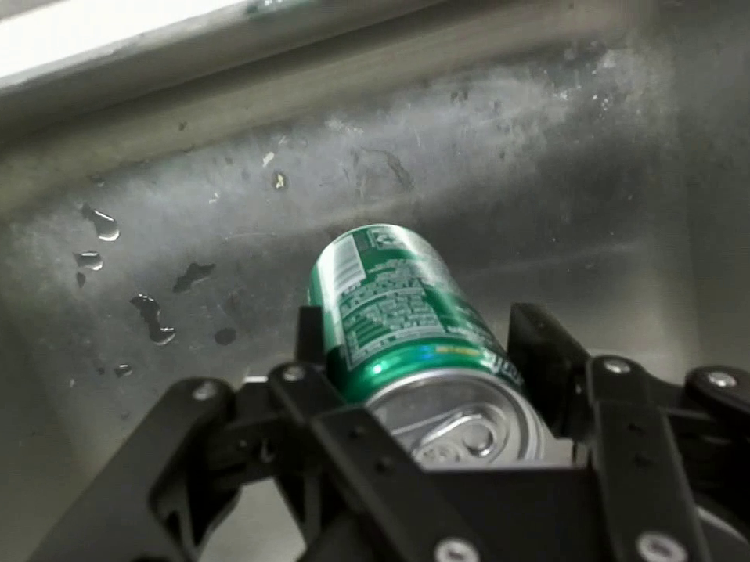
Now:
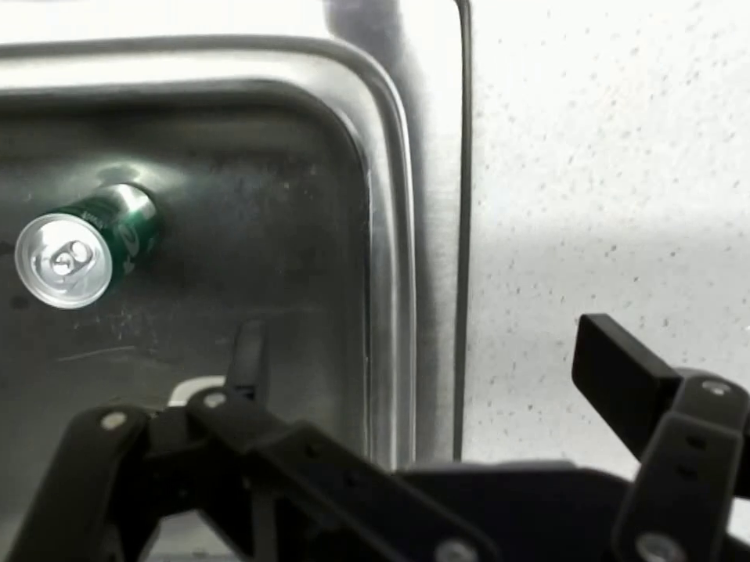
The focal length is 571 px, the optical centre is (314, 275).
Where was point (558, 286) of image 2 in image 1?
out of view
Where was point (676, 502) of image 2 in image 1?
on the gripper
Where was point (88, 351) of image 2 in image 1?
hidden
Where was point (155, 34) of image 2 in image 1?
out of view
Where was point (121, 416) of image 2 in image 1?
on the gripper
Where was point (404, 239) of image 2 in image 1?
out of view
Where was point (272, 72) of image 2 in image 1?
out of view
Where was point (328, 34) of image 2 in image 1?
out of view
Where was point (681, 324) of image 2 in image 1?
out of view
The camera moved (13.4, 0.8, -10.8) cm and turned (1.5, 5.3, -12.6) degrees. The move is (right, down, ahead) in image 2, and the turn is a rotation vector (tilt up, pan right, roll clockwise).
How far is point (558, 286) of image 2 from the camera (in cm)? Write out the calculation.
Match in image 1: out of view, so can't triangulate
Estimated depth: about 29.7 cm
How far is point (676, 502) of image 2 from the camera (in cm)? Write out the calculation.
Match in image 1: it moves with the camera, so can't triangulate
Estimated depth: about 7.7 cm
